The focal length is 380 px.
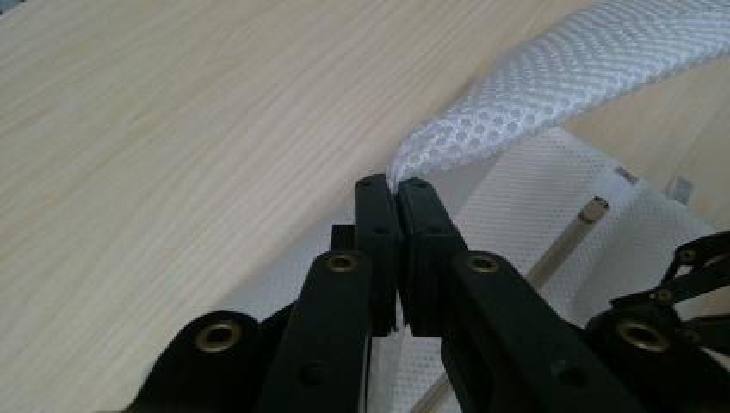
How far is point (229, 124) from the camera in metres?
0.279

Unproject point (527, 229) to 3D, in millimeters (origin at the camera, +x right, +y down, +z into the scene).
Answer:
(109, 15, 250)

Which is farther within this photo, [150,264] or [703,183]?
[703,183]

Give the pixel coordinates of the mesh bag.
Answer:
(532, 85)

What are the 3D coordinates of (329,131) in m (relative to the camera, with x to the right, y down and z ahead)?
(-0.026, -0.056, 0.278)

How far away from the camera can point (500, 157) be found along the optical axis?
0.269 m

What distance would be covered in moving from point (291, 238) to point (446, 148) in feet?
0.507

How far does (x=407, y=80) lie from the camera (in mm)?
296

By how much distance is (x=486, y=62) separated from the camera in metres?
0.304

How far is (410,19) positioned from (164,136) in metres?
0.221

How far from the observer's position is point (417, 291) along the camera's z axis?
85mm

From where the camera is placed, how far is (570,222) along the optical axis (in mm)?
253

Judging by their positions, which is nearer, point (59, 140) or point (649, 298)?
point (649, 298)

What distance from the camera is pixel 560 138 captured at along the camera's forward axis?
0.276 meters

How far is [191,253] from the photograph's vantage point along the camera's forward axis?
0.244 meters

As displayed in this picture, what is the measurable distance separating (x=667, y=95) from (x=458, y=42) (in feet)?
0.558

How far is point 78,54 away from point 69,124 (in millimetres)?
68

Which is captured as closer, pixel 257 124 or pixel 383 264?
pixel 383 264
